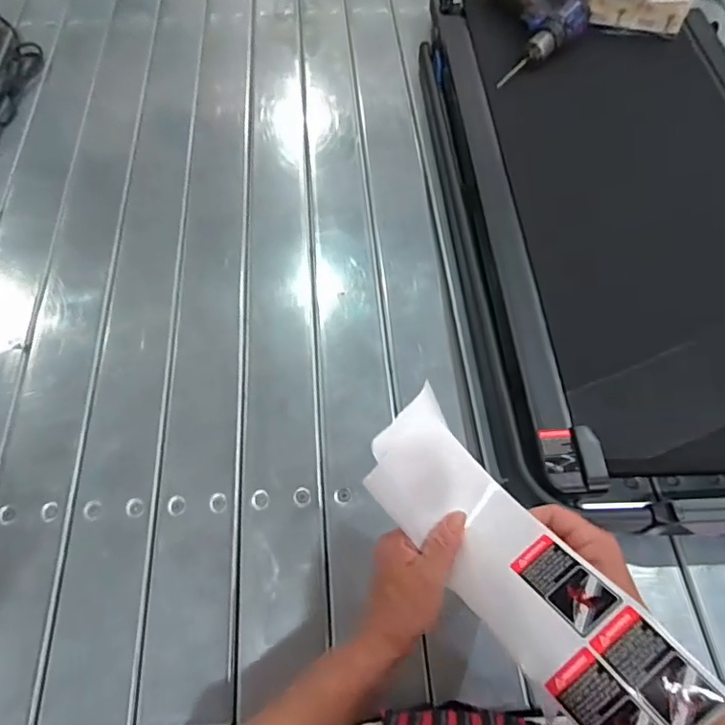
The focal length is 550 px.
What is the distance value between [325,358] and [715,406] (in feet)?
1.745

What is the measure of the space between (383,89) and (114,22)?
636mm

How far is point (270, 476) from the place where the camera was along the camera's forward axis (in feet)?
2.189

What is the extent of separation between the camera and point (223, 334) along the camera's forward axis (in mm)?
776

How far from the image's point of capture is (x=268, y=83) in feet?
3.530

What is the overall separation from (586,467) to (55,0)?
149.8 cm

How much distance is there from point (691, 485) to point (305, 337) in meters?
0.523

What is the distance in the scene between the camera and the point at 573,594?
36.0cm

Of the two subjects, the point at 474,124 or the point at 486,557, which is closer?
the point at 486,557

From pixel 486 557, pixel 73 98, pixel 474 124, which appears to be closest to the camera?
pixel 486 557

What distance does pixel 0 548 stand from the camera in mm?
609

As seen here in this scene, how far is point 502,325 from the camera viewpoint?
73.3 centimetres

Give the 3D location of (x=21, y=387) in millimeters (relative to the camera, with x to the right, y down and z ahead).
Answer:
(-467, 34, 723)

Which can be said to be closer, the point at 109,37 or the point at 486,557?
the point at 486,557

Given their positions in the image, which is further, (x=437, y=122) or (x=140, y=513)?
(x=437, y=122)

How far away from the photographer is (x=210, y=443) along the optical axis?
690 millimetres

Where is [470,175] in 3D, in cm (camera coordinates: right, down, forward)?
(16.8, -29.3, 87.5)

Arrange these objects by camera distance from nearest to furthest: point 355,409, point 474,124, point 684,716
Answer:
point 684,716, point 355,409, point 474,124

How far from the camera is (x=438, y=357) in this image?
2.523 feet

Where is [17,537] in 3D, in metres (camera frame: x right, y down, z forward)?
(-0.404, 0.206, 0.618)

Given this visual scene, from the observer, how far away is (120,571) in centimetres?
61.1

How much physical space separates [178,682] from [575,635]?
421 millimetres

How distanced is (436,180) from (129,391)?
596 millimetres
